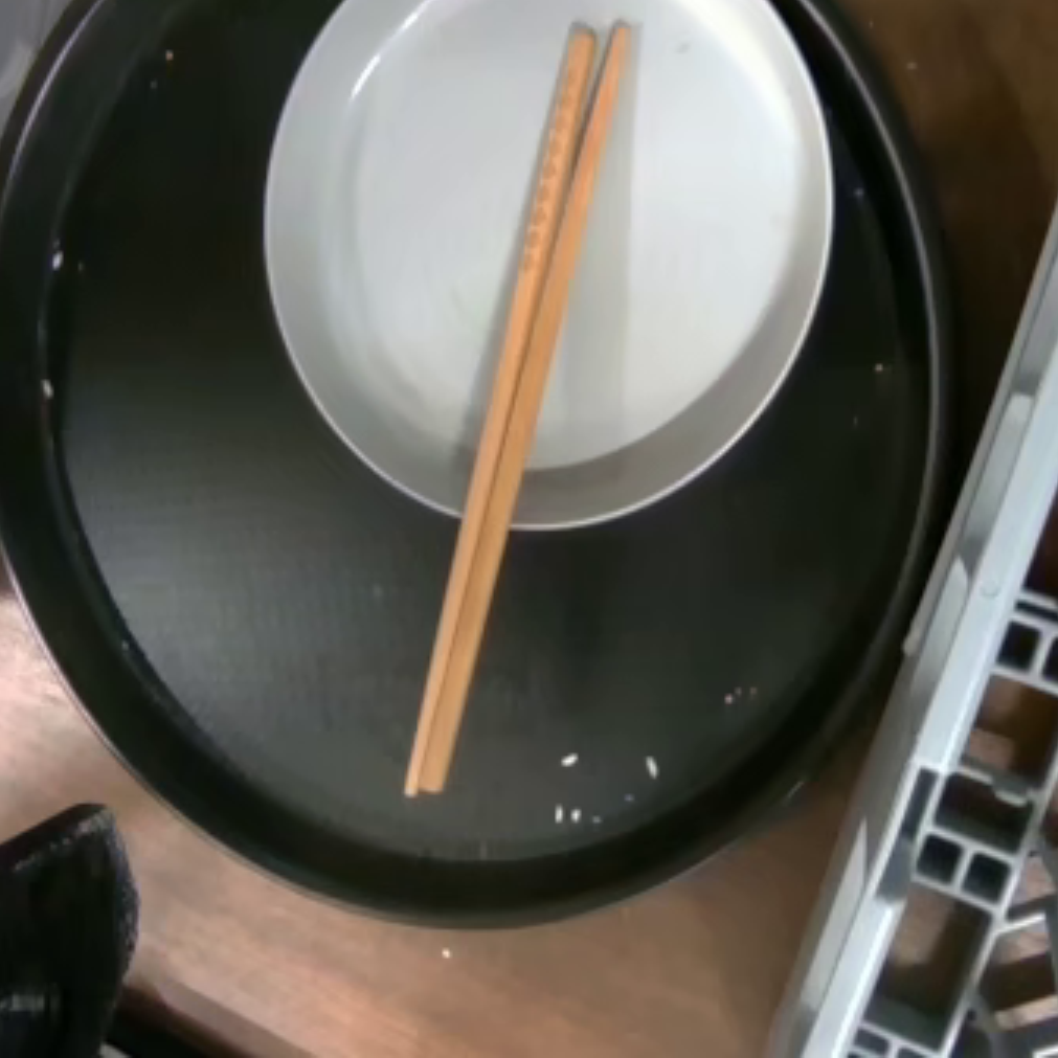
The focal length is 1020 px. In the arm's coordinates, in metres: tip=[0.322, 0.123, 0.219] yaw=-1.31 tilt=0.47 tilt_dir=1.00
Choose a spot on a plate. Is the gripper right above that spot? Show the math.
Plate: pixel (406, 152)
Where the gripper would land: (851, 547)
Offset right in the image ~ -0.148 m
Offset up in the image ~ 0.125 m
Image right, in the arm's axes = (cos(yaw), sin(yaw)) = (cos(-1.31), sin(-1.31)) = (0.258, -0.966)
Image up, in the arm's axes = (-sin(yaw), cos(yaw)) = (0.966, 0.258)
Move = offset right * image right + offset up * image up = -0.148 * (0.258, -0.966) + 0.125 * (0.966, 0.258) = (0.083, 0.175) m
Target = tip + move = (0.322, 0.123) + (0.083, 0.175) = (0.405, 0.298) m
Distance to move = sqrt(0.083**2 + 0.175**2) = 0.194 m
Lined up (within 0.02 m)? 0.194 >= 0.02, so no
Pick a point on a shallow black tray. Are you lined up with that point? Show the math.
Shallow black tray: pixel (224, 557)
Where the gripper would land: (851, 547)
Offset right in the image ~ -0.232 m
Offset up in the image ~ -0.017 m
Image right, in the arm's axes = (cos(yaw), sin(yaw)) = (cos(-1.31), sin(-1.31)) = (0.258, -0.966)
Image up, in the arm's axes = (-sin(yaw), cos(yaw)) = (0.966, 0.258)
Move = offset right * image right + offset up * image up = -0.232 * (0.258, -0.966) + (-0.017) * (0.966, 0.258) = (-0.076, 0.220) m
Target = tip + move = (0.322, 0.123) + (-0.076, 0.220) = (0.246, 0.343) m
Distance to move = sqrt((-0.076)**2 + 0.220**2) = 0.233 m
Lined up (within 0.02 m)? 0.233 >= 0.02, so no
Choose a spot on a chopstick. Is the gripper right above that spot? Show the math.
Chopstick: pixel (566, 183)
Where the gripper would land: (851, 547)
Offset right in the image ~ -0.088 m
Offset up in the image ~ 0.109 m
Image right, in the arm's axes = (cos(yaw), sin(yaw)) = (cos(-1.31), sin(-1.31)) = (0.258, -0.966)
Image up, in the arm's axes = (-sin(yaw), cos(yaw)) = (0.966, 0.258)
Move = offset right * image right + offset up * image up = -0.088 * (0.258, -0.966) + 0.109 * (0.966, 0.258) = (0.083, 0.113) m
Target = tip + move = (0.322, 0.123) + (0.083, 0.113) = (0.405, 0.236) m
Distance to move = sqrt(0.083**2 + 0.113**2) = 0.140 m
Lined up (within 0.02 m)? 0.140 >= 0.02, so no
